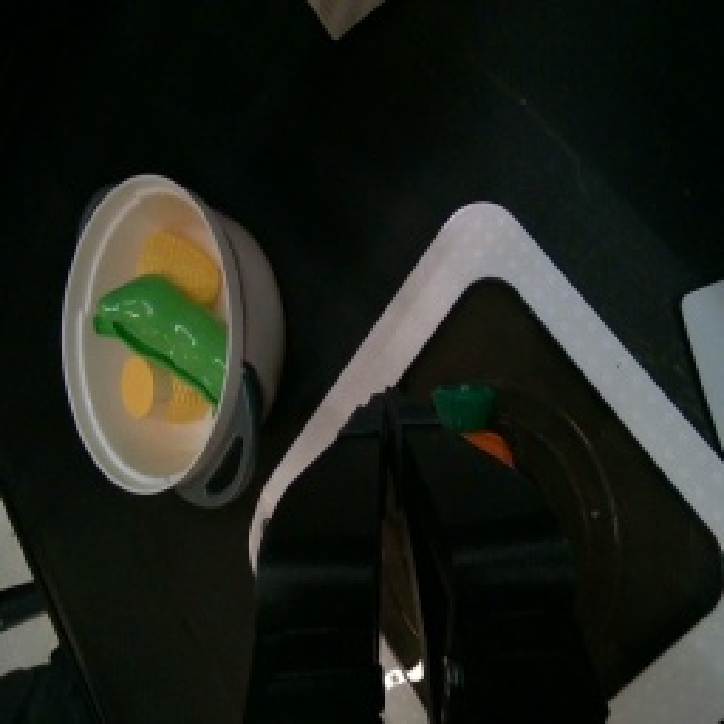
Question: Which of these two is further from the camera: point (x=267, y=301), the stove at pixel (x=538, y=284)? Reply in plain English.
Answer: Comparing the stove at pixel (x=538, y=284) and point (x=267, y=301), the more distant object is point (x=267, y=301).

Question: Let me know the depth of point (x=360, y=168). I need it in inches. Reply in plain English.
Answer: In camera coordinates, point (x=360, y=168) has a depth of 9.2 inches.

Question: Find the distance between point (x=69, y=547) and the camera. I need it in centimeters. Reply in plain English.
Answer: The distance from the camera to point (x=69, y=547) is 34.1 centimeters.

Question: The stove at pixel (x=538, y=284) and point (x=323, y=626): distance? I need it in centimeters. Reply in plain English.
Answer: A string stretched from the stove at pixel (x=538, y=284) to point (x=323, y=626) would measure 12.9 centimeters.

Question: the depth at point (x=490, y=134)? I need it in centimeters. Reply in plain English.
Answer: The camera sees point (x=490, y=134) at a depth of 20.5 centimeters.

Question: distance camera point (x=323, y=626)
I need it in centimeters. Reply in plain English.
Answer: From where the picture was taken, point (x=323, y=626) is about 7.1 centimeters away.

